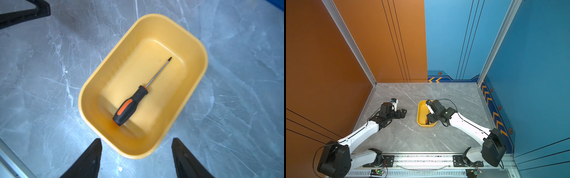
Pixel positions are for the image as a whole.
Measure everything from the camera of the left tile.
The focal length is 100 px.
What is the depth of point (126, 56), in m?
0.242
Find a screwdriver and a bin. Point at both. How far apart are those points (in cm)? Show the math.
Screwdriver: pixel (130, 106), depth: about 20.3 cm
Bin: pixel (93, 98), depth: about 21.8 cm
Gap across the image: about 8.3 cm
Depth gap = 21.8 - 20.3 = 1.5 cm
Straight-line distance = sqrt(gap across the image^2 + depth gap^2) = sqrt(8.3^2 + 1.5^2) = 8.4 cm
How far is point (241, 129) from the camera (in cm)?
23.0
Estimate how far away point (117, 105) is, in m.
0.238
